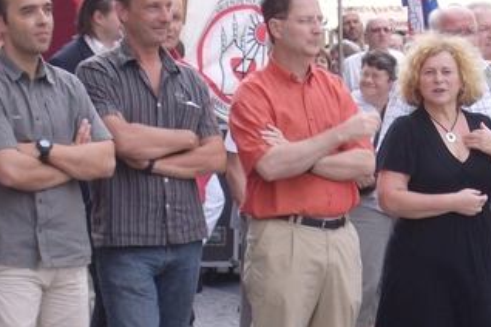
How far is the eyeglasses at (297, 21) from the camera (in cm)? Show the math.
Edge pixels: (276, 19), (326, 19)
True span ≈ 17.0 cm
Span in the image = 326 - 276 = 50 px
Focal length ≈ 2870 px
Distance from the camera = focal length · true span / span in the image = 2870 · 17.0 / 50 = 975.8 cm
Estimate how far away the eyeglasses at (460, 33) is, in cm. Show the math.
Edge pixels: (440, 29), (477, 37)
True span ≈ 14.8 cm
Span in the image = √((477 - 440)² + (37 - 29)²) = 38 px
Distance from the camera = focal length · true span / span in the image = 2870 · 14.8 / 38 = 1117.8 cm
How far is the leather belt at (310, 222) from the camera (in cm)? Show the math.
Edge pixels: (272, 217), (348, 219)
True span ≈ 25.7 cm
Span in the image = √((348 - 272)² + (219 - 217)²) = 76 px
Distance from the camera = focal length · true span / span in the image = 2870 · 25.7 / 76 = 970.5 cm
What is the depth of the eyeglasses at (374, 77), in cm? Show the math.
Edge pixels: (360, 80), (391, 78)
True span ≈ 15.9 cm
Span in the image = √((391 - 360)² + (80 - 78)²) = 31 px
Distance from the camera = focal length · true span / span in the image = 2870 · 15.9 / 31 = 1472.0 cm
